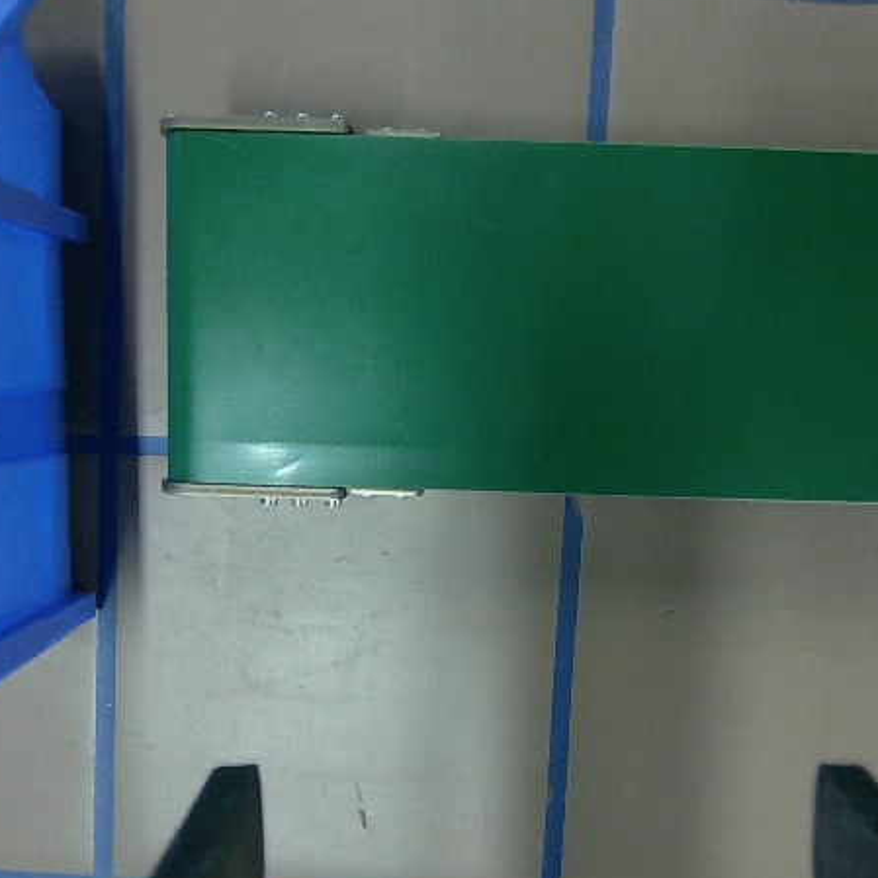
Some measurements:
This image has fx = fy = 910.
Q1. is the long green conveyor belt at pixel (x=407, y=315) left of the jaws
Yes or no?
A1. yes

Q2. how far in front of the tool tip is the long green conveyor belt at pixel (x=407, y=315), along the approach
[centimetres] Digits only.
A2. 24

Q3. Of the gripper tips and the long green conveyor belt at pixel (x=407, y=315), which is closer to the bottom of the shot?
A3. the gripper tips

